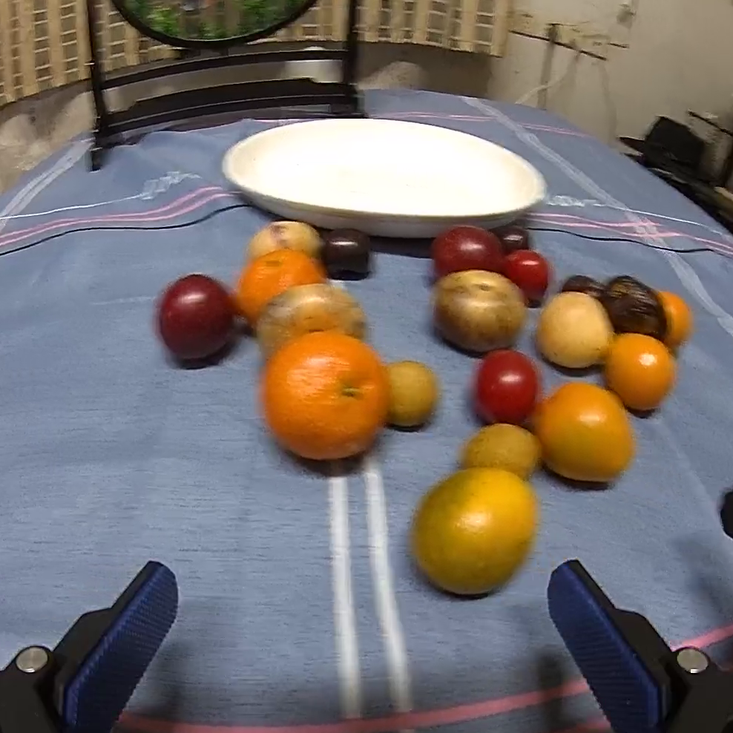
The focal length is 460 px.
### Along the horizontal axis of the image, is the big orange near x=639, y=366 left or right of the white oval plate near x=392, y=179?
Right.

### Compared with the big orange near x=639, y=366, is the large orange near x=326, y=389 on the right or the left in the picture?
Left.

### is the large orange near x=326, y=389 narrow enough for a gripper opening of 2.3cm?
No.

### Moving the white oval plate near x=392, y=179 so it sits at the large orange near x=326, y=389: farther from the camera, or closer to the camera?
Closer.

